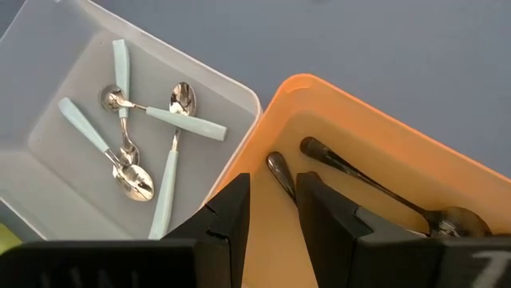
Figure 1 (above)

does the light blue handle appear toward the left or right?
left
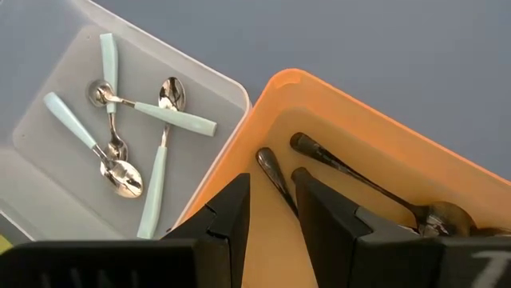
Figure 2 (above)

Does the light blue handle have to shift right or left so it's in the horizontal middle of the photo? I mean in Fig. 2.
right
